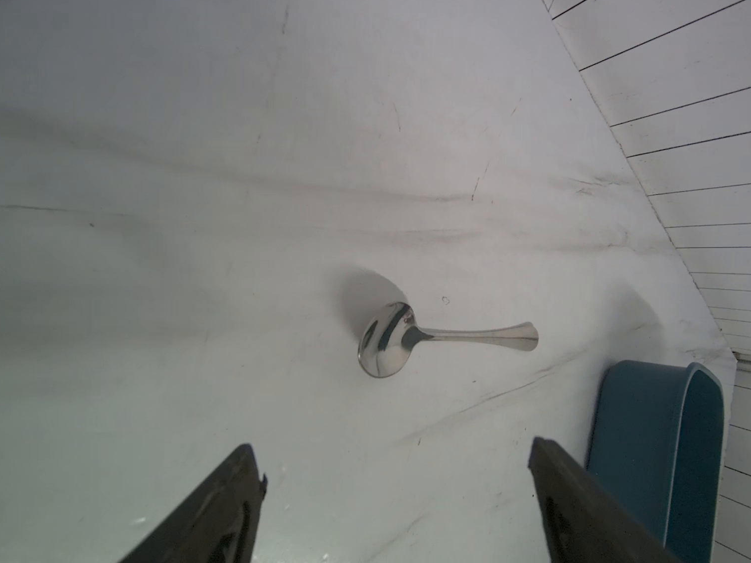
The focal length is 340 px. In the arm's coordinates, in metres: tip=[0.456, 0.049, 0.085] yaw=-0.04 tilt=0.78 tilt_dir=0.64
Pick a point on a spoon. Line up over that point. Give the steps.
Spoon: at (437, 339)
Spot straight below the gripper: (291, 382)
Gap right in the image ≈ 0.091 m
Gap up in the image ≈ 0.008 m
Image right, in the arm's axes = (cos(yaw), sin(yaw)) = (cos(-0.04), sin(-0.04)) = (0.999, -0.040)
Image up, in the arm's axes = (-sin(yaw), cos(yaw)) = (0.040, 0.999)
Move = gap right × image right + gap up × image up = 0.091 × (0.999, -0.040) + 0.008 × (0.040, 0.999) = (0.091, 0.004) m
New position = tip + move = (0.456, 0.049) + (0.091, 0.004) = (0.547, 0.053) m
Length of the move = √(0.091² + 0.004²) = 0.091 m
Lined up already (within 0.02 m)? 0.091 ≥ 0.02, so no
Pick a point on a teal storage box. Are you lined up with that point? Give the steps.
Teal storage box: at (644, 456)
Spot straight below the gripper: (291, 382)
Gap right in the image ≈ 0.276 m
Gap up in the image ≈ -0.100 m
Image right, in the arm's axes = (cos(yaw), sin(yaw)) = (cos(-0.04), sin(-0.04)) = (0.999, -0.040)
Image up, in the arm's axes = (-sin(yaw), cos(yaw)) = (0.040, 0.999)
Move = gap right × image right + gap up × image up = 0.276 × (0.999, -0.040) + (-0.100) × (0.040, 0.999) = (0.272, -0.111) m
New position = tip + move = (0.456, 0.049) + (0.272, -0.111) = (0.728, -0.062) m
Length of the move = √(0.272² + (-0.111)²) = 0.294 m
Lined up (within 0.02 m)? 0.294 ≥ 0.02, so no
